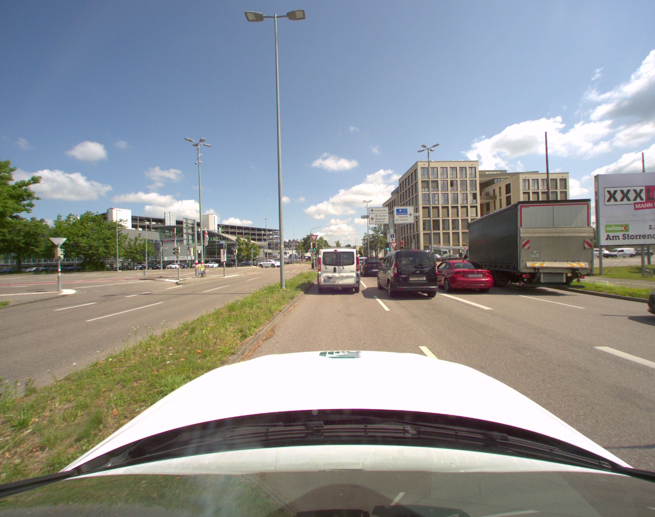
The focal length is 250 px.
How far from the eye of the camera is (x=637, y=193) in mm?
14298

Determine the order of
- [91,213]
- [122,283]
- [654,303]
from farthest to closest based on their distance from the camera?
[91,213] > [122,283] > [654,303]

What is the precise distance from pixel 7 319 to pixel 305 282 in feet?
34.7

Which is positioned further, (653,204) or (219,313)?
(653,204)

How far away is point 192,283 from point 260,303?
43.1ft

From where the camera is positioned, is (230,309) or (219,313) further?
(230,309)

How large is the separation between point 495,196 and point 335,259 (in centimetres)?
8458

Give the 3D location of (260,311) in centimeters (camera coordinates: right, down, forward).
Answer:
(-165, 129, 640)

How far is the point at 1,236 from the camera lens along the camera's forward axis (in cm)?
4953

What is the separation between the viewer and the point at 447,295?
1000cm

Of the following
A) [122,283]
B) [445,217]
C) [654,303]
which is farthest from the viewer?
[445,217]

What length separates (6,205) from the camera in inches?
742

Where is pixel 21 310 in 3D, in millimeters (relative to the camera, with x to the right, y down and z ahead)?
(-12239, 2032, 10716)

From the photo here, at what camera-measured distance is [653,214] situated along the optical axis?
14264mm

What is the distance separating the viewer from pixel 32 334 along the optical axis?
6.18 meters

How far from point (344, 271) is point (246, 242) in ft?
160

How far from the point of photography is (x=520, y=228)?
32.9 ft

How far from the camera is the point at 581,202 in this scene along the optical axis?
9539mm

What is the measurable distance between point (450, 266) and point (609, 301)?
500 cm

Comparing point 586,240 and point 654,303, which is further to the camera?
point 586,240

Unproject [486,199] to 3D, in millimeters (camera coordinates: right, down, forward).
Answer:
(49775, -18340, 77186)

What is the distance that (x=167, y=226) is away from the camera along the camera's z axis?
73007 millimetres

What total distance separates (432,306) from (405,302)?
99 cm
